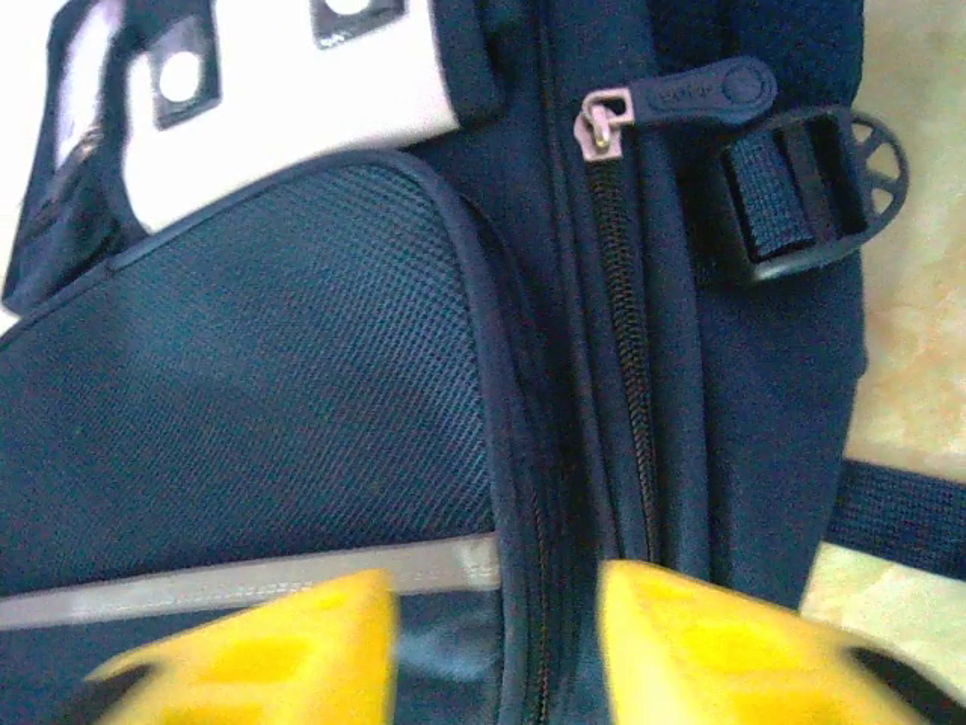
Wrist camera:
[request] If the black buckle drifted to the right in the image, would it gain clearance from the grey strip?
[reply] Yes
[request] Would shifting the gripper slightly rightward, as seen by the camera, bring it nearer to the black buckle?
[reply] Yes
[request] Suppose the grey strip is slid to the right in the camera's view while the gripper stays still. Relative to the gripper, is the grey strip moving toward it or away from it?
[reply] Toward it
